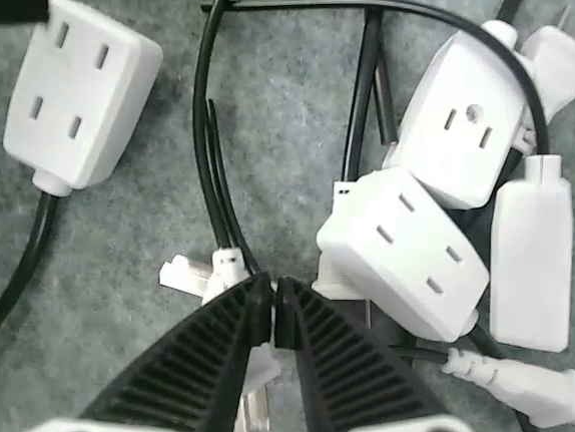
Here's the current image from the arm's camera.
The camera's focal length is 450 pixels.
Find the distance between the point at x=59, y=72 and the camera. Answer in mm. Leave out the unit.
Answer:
131
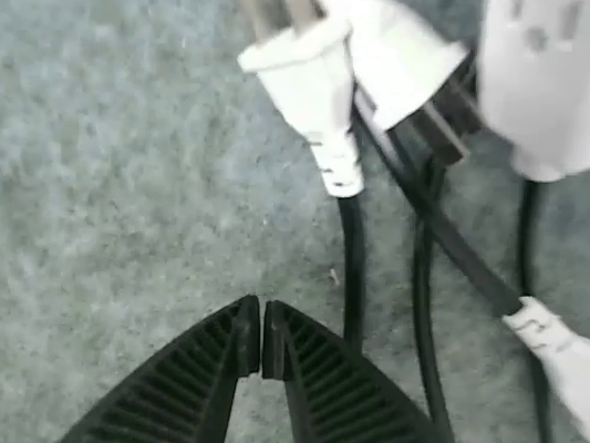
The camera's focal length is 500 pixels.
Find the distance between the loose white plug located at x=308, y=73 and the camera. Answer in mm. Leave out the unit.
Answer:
101
